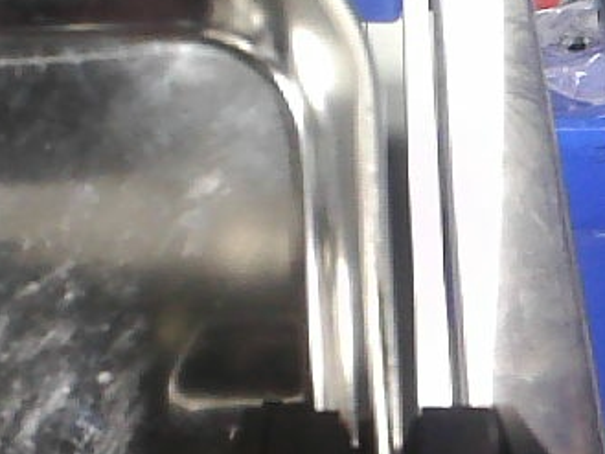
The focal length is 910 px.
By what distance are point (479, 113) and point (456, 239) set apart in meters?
0.054

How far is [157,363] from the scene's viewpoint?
176mm

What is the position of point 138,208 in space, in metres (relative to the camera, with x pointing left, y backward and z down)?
(0.032, -0.179, -0.004)

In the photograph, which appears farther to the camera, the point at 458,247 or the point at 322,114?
the point at 458,247

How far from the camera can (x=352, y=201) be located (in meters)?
0.173

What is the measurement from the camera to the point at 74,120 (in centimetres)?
18.5

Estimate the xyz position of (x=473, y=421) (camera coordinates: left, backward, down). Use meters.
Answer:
(-0.020, -0.108, 0.023)

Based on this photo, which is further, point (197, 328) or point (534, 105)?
point (534, 105)

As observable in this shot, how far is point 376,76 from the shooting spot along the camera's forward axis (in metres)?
0.181

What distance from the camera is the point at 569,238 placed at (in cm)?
27.3

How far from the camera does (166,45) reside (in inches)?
7.41

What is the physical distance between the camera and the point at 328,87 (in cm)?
18.3

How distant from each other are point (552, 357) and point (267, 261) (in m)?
0.108

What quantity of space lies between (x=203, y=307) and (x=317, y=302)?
23 millimetres

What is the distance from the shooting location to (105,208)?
0.182m

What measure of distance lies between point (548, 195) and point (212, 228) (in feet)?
0.467

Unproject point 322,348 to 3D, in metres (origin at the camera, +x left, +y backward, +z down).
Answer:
(-0.004, -0.180, 0.024)

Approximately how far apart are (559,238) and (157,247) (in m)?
0.142

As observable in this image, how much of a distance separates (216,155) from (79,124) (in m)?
0.030

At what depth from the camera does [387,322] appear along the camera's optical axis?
161mm
